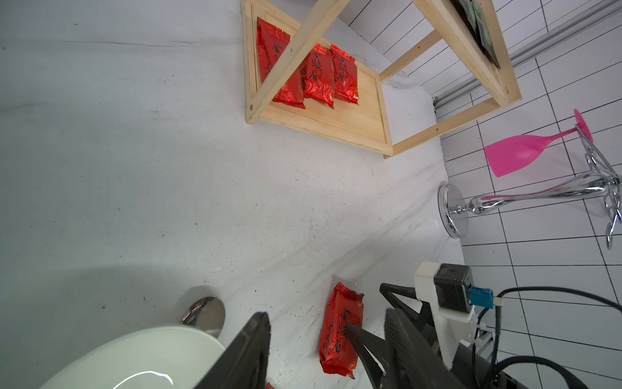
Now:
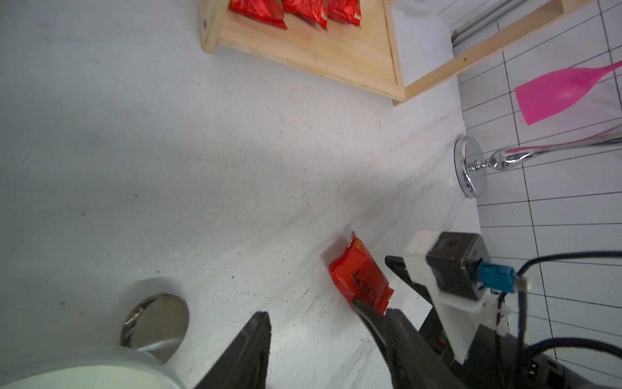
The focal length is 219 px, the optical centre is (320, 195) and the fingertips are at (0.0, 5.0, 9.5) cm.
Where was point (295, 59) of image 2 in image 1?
[310, 128]
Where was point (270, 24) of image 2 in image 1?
[294, 106]
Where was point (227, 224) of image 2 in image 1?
[254, 248]
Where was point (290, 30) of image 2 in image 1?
[307, 109]
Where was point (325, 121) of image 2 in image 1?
[329, 171]
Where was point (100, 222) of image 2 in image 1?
[172, 241]
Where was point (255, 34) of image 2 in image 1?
[283, 112]
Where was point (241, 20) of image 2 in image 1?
[274, 104]
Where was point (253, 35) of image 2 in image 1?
[282, 113]
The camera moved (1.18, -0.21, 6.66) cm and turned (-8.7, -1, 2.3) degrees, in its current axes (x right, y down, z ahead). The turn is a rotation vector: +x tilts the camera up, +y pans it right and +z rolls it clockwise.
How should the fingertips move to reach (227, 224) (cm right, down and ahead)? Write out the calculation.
Match in image 1: (254, 248)
Lens distortion: small
Without the rotation = (254, 248) rotated by (8.7, 1, -2.3) degrees = (261, 216)
Parallax in x = 261 - 227 = 34 px
Pixels from centre = 261 - 320 = -59 px
Depth = (focal length * move right - pixels from centre * move ahead) / parallax = (219 * 1.18 - (-59) * 6.66) / 34 = (258.42 - (-392.94)) / 34 = 651.36 / 34 = 19.2 cm
Right of the camera = (x - centre x) * depth / focal length = (227 - 320) * 19.2 / 219 = -8.2 cm
Down from the camera = (y - centre y) * depth / focal length = (224 - 195) * 19.2 / 219 = 2.5 cm
From the fingertips = (right, down, depth) - fingertips = (-8.2, 2.5, 19.2) - (0.0, 5.0, 9.5) = (-8.2, -2.5, 9.7) cm
Would closing now pinch that exact spot? no
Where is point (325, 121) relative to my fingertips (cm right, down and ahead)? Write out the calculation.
Match in image 1: (329, 171)
Lens distortion: small, but non-square pixels can throw off triangulation
Depth ≈ 27.8 cm
Right of the camera ≈ 0.6 cm
Down from the camera ≈ -8.8 cm
From the fingertips = (right, down, depth) - fingertips = (0.6, -8.8, 27.8) - (0.0, 5.0, 9.5) = (0.6, -13.8, 18.3) cm
Would closing now pinch that exact spot? no
